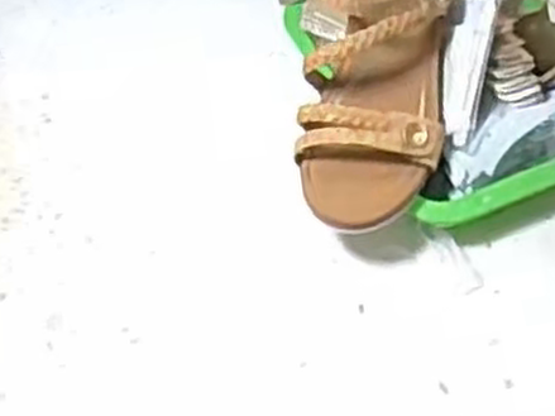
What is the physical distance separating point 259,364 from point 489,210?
0.194 m

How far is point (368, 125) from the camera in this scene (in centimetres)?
65.0

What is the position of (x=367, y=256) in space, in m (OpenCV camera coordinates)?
(0.064, 0.034, 0.694)

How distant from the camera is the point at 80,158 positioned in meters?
0.765

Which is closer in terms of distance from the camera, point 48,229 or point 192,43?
point 48,229

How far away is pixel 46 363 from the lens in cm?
66.6

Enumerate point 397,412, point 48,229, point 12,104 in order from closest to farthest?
1. point 397,412
2. point 48,229
3. point 12,104

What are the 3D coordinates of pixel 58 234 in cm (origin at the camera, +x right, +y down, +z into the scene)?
(-16.3, 1.9, 72.5)

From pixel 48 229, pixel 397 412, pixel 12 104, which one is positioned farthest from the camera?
pixel 12 104

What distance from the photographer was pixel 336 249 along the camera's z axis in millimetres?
700

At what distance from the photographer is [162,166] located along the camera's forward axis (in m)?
0.755

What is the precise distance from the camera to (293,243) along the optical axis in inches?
27.86

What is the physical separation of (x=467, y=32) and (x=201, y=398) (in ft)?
1.036

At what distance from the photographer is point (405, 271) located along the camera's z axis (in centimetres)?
68.9

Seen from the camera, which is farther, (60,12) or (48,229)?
(60,12)

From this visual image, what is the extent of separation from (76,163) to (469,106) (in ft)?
1.008

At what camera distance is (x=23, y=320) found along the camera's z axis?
68.4 centimetres

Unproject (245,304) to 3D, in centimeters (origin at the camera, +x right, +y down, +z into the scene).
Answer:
(-2.2, 6.7, 68.9)

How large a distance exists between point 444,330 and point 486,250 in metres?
0.069

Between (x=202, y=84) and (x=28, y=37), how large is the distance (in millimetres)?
172

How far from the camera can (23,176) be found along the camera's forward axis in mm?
757

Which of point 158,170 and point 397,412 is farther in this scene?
point 158,170

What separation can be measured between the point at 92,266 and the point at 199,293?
0.082 meters
